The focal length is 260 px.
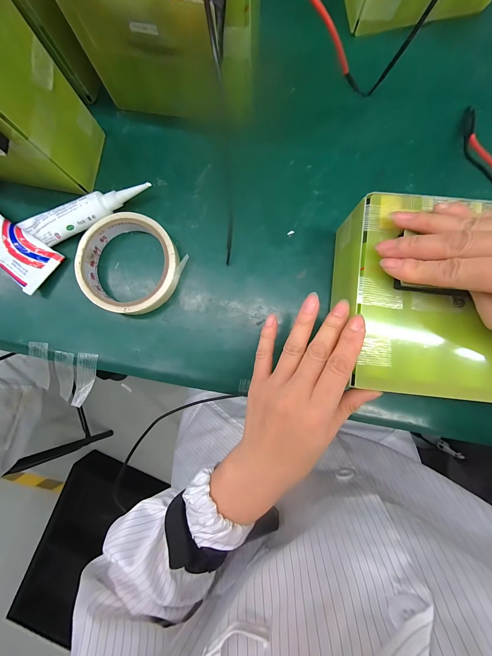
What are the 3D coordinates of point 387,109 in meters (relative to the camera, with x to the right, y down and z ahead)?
(0.144, -0.223, 0.267)

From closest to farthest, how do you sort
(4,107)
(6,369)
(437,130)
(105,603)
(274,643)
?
(274,643)
(4,107)
(105,603)
(437,130)
(6,369)

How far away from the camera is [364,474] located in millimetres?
307

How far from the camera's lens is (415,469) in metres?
0.259

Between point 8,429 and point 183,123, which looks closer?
point 183,123

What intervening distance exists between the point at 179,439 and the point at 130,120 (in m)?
0.461

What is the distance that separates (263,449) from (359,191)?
25.9 cm

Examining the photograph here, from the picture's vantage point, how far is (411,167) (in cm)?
26.3

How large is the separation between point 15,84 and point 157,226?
124 mm

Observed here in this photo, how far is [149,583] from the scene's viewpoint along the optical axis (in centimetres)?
20.0

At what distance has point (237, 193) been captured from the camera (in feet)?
0.882

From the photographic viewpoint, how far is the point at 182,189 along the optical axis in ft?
0.894

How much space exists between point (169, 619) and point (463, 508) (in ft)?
0.814

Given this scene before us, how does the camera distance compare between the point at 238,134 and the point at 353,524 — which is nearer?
the point at 353,524

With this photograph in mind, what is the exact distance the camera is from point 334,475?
0.292m

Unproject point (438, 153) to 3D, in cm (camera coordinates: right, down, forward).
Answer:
(19.4, -17.5, 26.2)

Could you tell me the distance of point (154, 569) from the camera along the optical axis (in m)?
0.208

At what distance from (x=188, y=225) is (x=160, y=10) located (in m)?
0.142

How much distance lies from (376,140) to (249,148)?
131mm

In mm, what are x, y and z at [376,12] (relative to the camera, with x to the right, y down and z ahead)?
(125, -302, 249)

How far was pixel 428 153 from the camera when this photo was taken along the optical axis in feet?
0.864

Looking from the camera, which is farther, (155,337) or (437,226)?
(155,337)

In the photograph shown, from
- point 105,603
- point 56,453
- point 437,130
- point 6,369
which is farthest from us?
point 56,453
